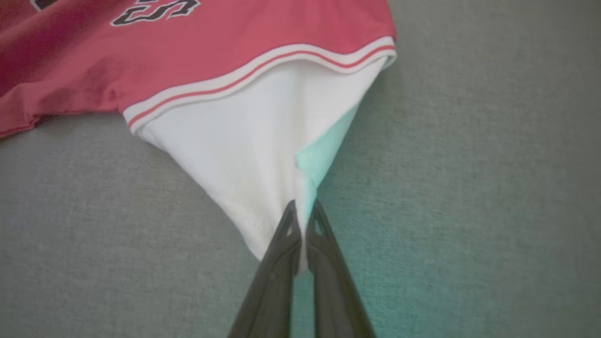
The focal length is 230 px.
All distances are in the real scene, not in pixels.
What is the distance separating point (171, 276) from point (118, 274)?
0.107 feet

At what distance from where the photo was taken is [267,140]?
12.3 centimetres

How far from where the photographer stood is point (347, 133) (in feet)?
0.473

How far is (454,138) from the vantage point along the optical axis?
0.143 m

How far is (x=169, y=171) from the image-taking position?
0.142m

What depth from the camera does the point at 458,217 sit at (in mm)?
131

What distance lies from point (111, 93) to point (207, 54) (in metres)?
0.068

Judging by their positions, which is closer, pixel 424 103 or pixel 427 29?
pixel 424 103

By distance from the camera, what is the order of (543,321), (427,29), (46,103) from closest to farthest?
1. (543,321)
2. (46,103)
3. (427,29)

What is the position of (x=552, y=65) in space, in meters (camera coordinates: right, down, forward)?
(0.188, -0.091, 0.161)

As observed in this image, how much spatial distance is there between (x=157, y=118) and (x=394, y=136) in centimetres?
14.1

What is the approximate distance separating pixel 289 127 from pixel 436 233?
0.101 metres

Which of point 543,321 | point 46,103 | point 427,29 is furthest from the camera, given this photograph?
point 427,29

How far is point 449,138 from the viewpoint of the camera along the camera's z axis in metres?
0.143

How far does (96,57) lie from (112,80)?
22 mm

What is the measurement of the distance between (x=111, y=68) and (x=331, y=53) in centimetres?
14.3

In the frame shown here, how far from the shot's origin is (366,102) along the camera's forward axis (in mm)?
150

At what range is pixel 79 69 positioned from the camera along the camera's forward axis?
14.6cm

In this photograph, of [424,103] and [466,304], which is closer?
[466,304]

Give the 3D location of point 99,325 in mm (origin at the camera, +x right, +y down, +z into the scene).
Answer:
(-115, 78, 126)

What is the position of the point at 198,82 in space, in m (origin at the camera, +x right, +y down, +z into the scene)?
(-0.062, -0.064, 0.138)

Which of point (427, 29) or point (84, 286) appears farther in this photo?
point (427, 29)

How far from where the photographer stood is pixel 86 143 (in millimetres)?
150
